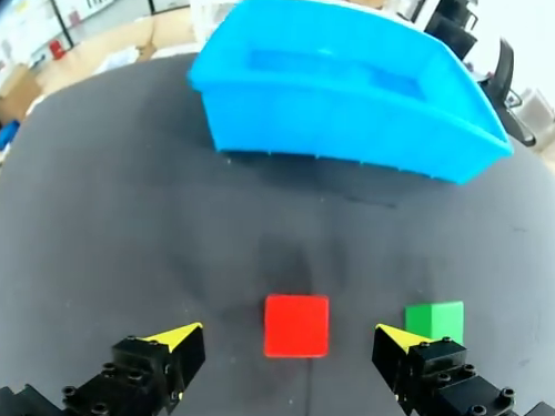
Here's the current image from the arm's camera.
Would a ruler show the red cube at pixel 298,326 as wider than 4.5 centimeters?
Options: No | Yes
No
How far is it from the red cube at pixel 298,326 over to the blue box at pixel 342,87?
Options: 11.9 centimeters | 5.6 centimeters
11.9 centimeters
